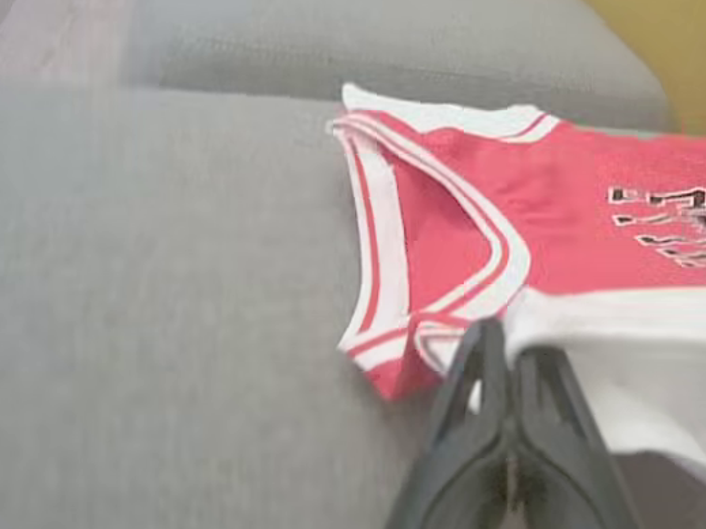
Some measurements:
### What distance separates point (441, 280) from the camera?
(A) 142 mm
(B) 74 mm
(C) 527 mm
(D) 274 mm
(D) 274 mm

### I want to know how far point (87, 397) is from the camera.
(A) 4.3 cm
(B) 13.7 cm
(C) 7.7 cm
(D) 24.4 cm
(D) 24.4 cm

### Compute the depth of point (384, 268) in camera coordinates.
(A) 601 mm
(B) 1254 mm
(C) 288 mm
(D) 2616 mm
(C) 288 mm

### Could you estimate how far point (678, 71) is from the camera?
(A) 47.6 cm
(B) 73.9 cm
(B) 73.9 cm

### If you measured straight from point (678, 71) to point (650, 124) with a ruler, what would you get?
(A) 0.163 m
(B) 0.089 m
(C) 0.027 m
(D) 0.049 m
(B) 0.089 m

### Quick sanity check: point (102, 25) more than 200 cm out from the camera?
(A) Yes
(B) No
(B) No

